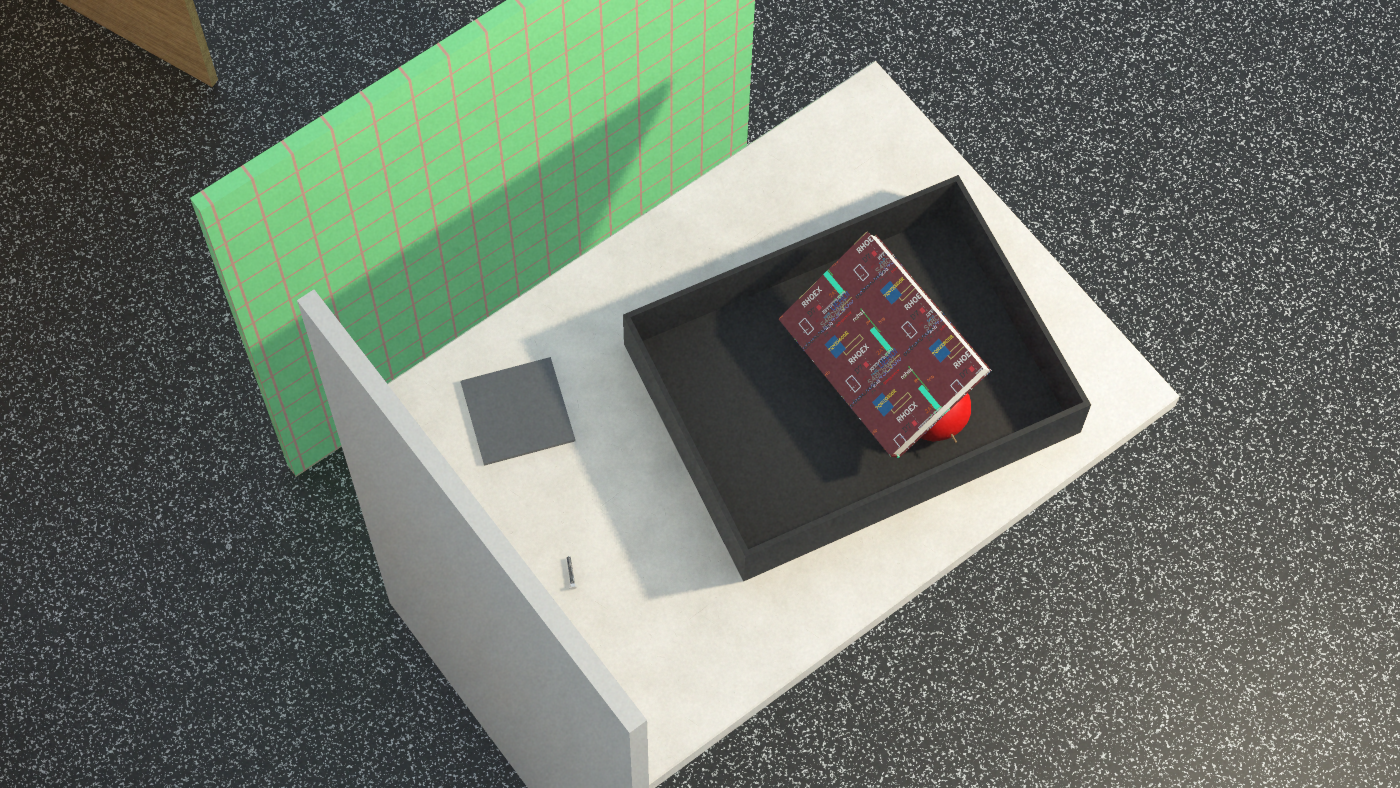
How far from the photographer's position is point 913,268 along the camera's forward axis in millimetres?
2794

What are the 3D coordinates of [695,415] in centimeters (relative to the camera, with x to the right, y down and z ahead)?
(-0.5, 2.3, 272.0)

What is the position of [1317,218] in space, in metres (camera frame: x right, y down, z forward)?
(0.859, -0.244, 3.538)

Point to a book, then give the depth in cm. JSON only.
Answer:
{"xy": [884, 345], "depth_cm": 265.3}

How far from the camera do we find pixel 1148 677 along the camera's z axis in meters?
3.267

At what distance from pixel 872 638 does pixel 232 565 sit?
837mm

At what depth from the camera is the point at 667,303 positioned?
269.9 cm

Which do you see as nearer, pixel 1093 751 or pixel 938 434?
pixel 938 434

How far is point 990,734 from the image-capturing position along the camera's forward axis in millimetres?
3234

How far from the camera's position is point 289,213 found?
2806mm

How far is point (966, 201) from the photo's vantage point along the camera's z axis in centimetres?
275.1

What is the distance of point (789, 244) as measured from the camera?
110.54 inches

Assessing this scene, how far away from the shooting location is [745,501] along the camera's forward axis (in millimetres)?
2681

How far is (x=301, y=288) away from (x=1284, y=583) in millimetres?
1331

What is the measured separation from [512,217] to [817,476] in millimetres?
675

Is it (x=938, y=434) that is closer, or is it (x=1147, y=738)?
(x=938, y=434)

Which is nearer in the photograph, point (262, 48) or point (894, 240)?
point (894, 240)

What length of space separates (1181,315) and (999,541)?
423mm
